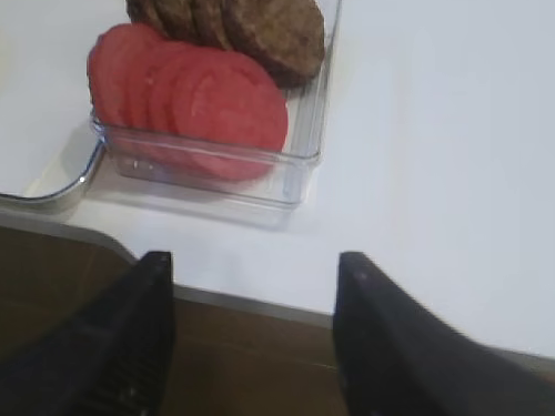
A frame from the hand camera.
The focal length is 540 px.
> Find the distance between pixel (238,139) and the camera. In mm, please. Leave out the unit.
327
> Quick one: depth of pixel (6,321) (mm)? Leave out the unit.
1124
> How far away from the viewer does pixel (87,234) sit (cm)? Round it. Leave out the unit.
32
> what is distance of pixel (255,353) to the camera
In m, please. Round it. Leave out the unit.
1.12
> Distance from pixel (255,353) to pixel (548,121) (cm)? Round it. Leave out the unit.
84
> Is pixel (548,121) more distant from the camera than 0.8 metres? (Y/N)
N
